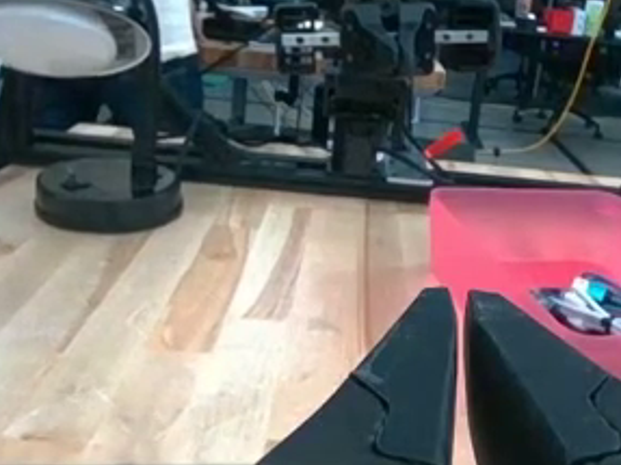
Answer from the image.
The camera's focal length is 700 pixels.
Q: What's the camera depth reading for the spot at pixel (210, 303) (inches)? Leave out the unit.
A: 20.5
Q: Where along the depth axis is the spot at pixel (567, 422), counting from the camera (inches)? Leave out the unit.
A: 2.5
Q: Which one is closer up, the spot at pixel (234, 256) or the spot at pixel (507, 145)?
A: spot at pixel (234, 256)
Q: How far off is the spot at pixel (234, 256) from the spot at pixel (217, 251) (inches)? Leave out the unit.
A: 0.6
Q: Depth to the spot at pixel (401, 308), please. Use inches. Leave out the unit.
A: 20.9
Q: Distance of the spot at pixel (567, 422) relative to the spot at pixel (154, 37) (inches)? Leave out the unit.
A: 21.6
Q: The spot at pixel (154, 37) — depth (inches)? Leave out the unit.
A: 22.3
